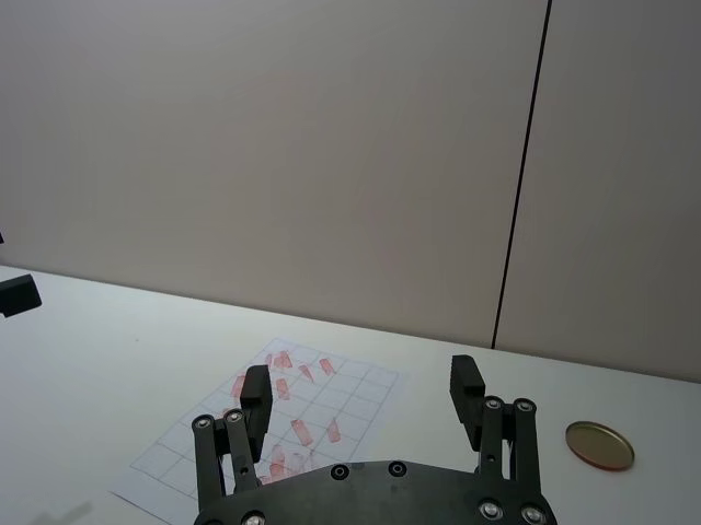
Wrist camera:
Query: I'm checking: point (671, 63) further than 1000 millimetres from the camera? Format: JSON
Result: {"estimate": false}
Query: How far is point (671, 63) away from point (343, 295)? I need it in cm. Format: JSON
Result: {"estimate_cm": 51.4}
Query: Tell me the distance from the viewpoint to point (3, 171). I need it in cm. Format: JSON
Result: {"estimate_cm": 77.8}
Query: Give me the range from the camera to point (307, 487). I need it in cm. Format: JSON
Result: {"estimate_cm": 9.7}
